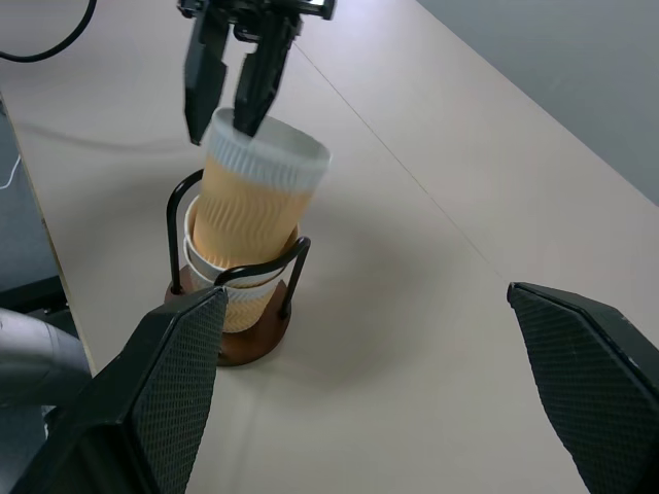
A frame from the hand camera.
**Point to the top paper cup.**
(258, 210)

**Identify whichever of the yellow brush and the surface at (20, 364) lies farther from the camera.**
Not in this picture.

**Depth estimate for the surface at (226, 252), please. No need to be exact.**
0.24 metres.

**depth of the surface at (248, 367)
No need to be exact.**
0.32 metres.

